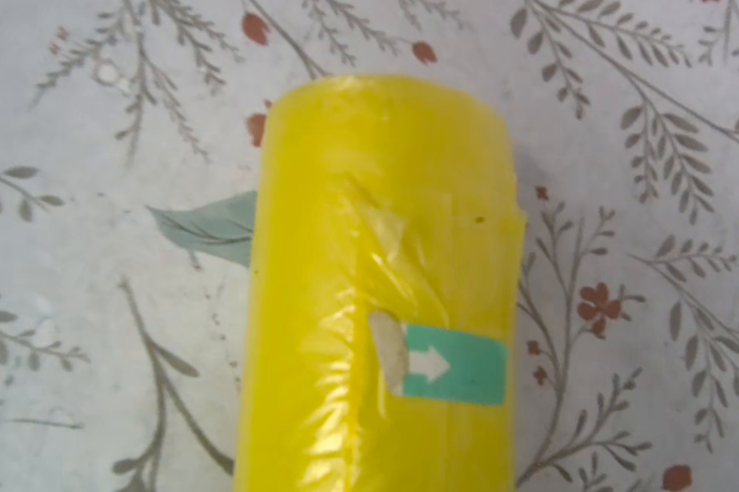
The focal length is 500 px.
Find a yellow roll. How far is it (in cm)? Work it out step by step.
Pixel: (378, 324)
Endpoints: (242, 415), (512, 420)
Span in pixels = √((512 - 242)² + (420 - 415)²) = 270 px
True span ≈ 4.6 cm
Depth = focal length × true span / span in pixels = 500 × 4.6 / 270 = 8.5 cm
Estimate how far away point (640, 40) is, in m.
0.158
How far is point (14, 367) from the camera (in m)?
0.103
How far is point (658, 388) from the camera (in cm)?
14.1
